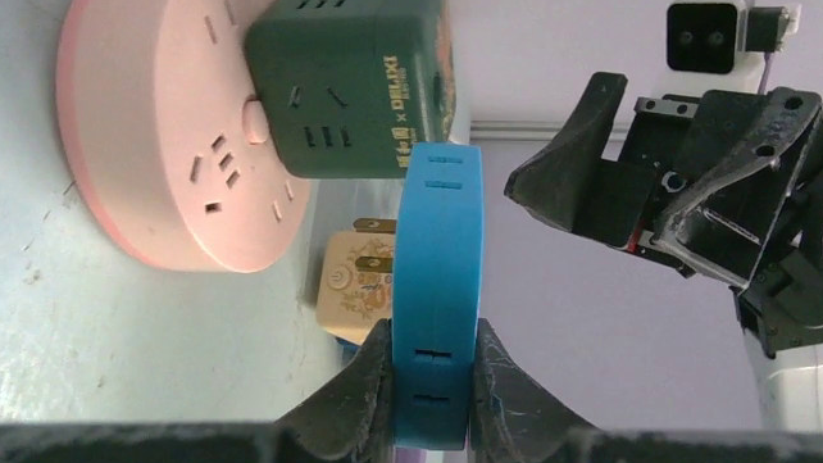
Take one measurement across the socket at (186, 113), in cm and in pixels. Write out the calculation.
Real span ~ 5.7 cm
Edges: (62, 134), (258, 102)
Apparent span = sqrt((258 - 62)**2 + (134 - 102)**2) = 199 px
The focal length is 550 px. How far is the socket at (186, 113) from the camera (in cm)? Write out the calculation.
Distance = focal length * real span / apparent span = 550 * 5.7 / 199 = 15.8 cm
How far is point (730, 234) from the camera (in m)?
0.26
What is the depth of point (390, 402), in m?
0.09
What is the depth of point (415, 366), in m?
0.11
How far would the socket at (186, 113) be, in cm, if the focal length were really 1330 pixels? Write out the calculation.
Distance = focal length * real span / apparent span = 1330 * 5.7 / 199 = 38.1 cm
